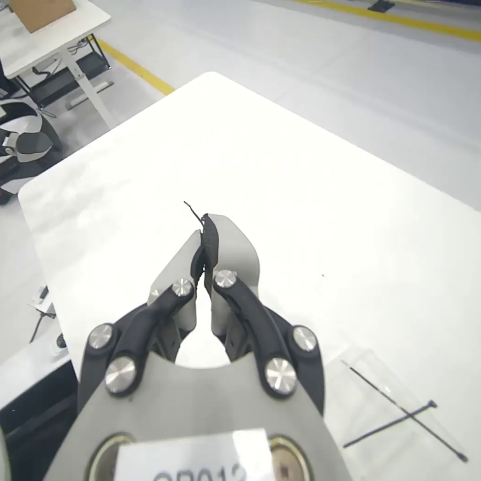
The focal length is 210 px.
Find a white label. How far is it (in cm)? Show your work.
Position in the image: (195, 457)
Edges: (116, 458), (271, 458)
Span in pixels = 271 - 116 = 155 px
Physical span ≈ 3.3 cm
Depth = focal length * physical span / span in pixels = 210 * 3.3 / 155 = 4.5 cm
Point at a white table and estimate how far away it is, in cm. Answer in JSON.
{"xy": [325, 208], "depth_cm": 32.8}
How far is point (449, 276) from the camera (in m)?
0.263
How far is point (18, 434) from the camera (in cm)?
44.8
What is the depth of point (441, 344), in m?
0.240
